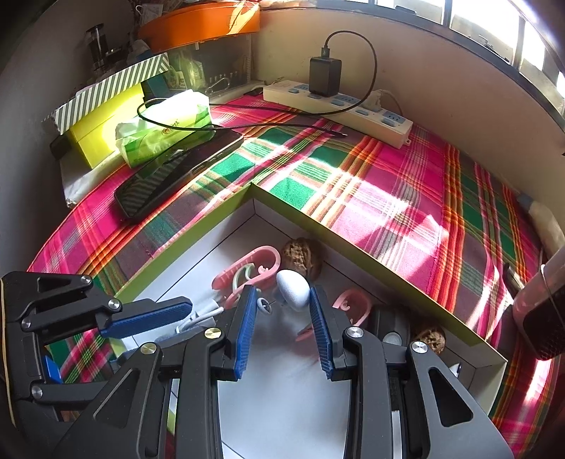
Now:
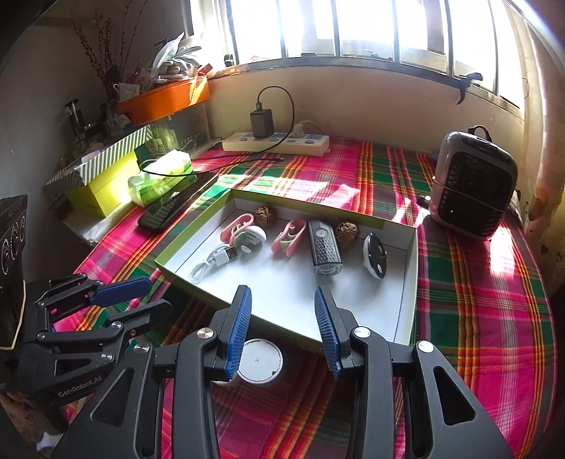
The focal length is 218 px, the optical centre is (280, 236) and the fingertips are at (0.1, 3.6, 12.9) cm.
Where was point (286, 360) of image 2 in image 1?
out of view
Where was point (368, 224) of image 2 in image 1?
[457, 333]
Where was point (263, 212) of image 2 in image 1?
[301, 258]
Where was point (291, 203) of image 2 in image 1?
[348, 248]
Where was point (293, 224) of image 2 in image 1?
[347, 301]
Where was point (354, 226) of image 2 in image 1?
[443, 341]
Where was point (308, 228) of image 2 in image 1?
[374, 322]
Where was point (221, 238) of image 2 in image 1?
[215, 286]
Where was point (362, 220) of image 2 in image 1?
[451, 325]
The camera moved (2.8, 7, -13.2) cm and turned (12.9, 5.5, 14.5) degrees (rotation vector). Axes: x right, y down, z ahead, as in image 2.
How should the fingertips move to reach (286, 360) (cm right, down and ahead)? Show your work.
Match in image 1: out of view, so can't triangulate
Depth ≈ 15.7 cm
Right of the camera ≈ 0.5 cm
Down from the camera ≈ 10.1 cm
From the fingertips = (right, down, depth) - fingertips = (0.5, 10.1, 15.7) - (0.1, 3.6, 12.9) = (0.4, 6.5, 2.8) cm
Between the fingers? no
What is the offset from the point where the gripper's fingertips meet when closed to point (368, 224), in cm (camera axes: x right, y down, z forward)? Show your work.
Match in image 1: (457, 333)
Lens distortion: too large to triangulate
Depth ≈ 22.7 cm
Right of the camera ≈ 9.7 cm
Down from the camera ≈ -1.4 cm
From the fingertips = (right, down, depth) - fingertips = (9.7, -1.4, 22.7) - (0.1, 3.6, 12.9) = (9.6, -5.0, 9.8) cm
Between the fingers? no
